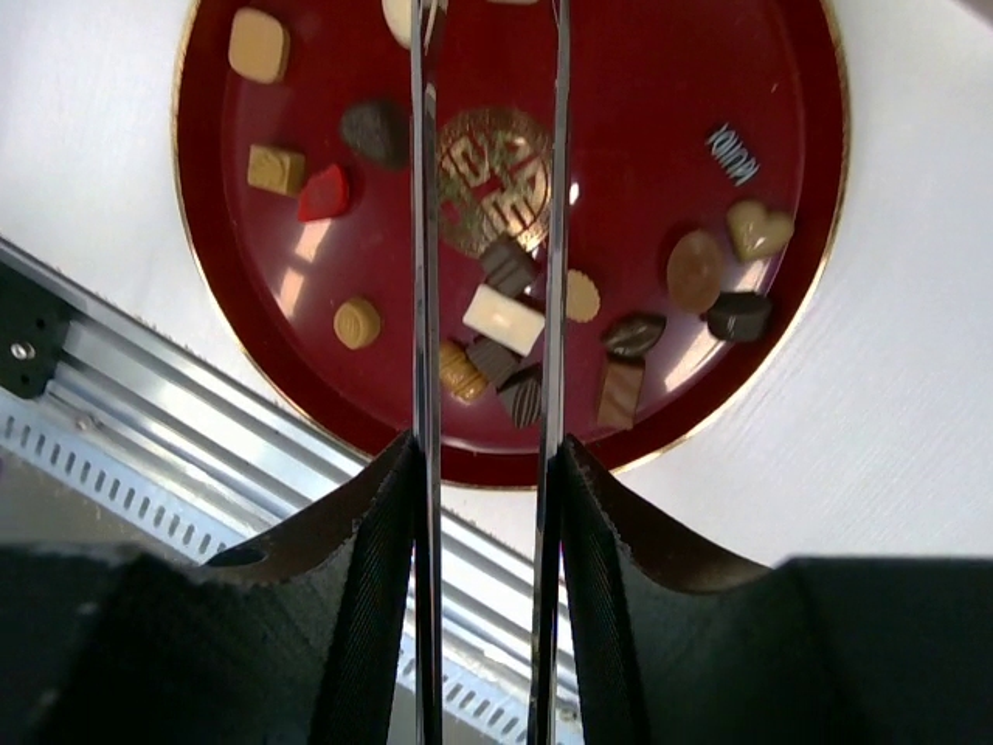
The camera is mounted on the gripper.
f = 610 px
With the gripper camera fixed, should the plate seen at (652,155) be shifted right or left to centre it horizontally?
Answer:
left
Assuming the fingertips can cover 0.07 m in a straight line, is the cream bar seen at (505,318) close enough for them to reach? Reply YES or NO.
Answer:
NO
